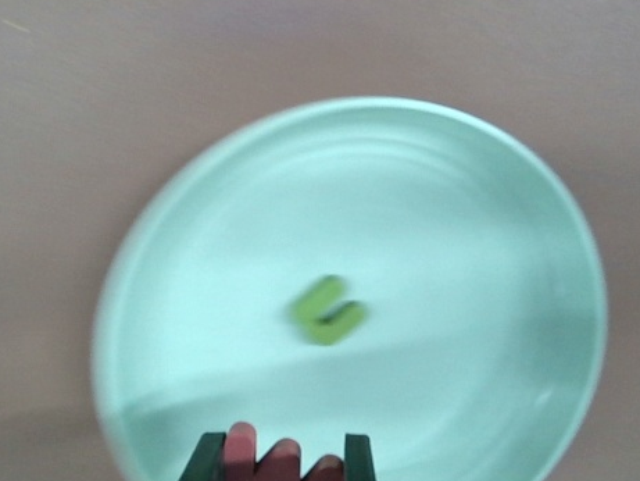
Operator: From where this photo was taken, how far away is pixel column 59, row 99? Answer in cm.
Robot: About 19.4 cm.
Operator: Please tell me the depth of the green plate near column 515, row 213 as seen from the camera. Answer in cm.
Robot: 21.7 cm.
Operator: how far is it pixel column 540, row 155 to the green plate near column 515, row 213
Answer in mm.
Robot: Roughly 30 mm in a straight line.
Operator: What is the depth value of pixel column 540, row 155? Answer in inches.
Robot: Roughly 8.9 in from the viewpoint.
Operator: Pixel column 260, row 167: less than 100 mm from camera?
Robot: No
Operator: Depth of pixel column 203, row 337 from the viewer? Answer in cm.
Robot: Roughly 21.1 cm from the viewpoint.
